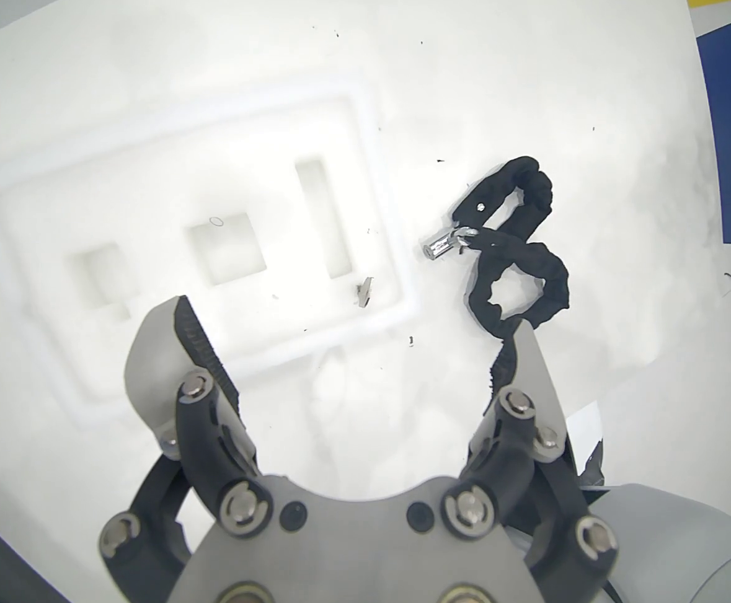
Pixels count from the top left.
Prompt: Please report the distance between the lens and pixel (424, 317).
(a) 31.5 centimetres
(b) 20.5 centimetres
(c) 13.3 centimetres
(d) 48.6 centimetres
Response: a

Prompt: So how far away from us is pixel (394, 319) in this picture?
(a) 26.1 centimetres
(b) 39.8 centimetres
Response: a

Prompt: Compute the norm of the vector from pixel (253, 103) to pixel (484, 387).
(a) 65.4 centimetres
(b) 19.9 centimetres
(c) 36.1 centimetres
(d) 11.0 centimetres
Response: c

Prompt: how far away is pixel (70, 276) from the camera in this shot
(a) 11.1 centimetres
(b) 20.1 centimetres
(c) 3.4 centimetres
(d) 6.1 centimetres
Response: b

